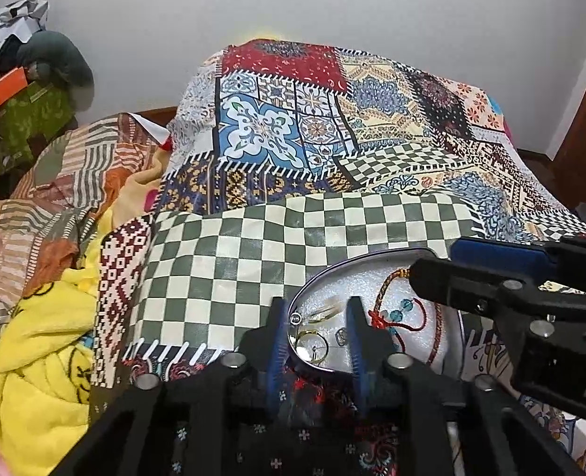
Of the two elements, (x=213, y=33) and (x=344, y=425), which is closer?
(x=344, y=425)

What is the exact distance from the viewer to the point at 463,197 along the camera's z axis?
0.692 ft

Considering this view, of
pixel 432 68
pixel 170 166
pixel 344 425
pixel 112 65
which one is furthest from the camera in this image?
pixel 432 68

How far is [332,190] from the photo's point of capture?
350mm

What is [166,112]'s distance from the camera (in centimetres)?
65.2

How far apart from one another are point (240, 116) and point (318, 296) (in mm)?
296

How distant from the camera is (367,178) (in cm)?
33.9

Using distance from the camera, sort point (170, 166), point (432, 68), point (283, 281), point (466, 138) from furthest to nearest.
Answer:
point (432, 68), point (466, 138), point (170, 166), point (283, 281)

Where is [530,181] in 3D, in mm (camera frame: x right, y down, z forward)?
(494, -118, 446)

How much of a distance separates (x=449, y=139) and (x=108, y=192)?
73.3cm

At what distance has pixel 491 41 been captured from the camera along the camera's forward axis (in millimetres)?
968

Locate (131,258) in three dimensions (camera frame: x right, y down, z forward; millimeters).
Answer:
(-138, 18, 219)

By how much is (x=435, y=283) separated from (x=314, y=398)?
3.70 inches

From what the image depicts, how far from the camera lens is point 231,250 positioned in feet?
0.600

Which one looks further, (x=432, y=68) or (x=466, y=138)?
(x=432, y=68)

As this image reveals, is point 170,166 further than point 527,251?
Yes

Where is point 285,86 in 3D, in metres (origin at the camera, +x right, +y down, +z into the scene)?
(-0.017, -0.251, 0.432)

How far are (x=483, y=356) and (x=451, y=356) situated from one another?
3.8 cm

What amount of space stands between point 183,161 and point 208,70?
20.7 centimetres

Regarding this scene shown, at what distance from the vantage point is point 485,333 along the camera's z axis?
0.152 metres

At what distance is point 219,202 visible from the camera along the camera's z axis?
325mm

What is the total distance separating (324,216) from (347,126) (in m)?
0.287

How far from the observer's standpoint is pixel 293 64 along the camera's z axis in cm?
46.1
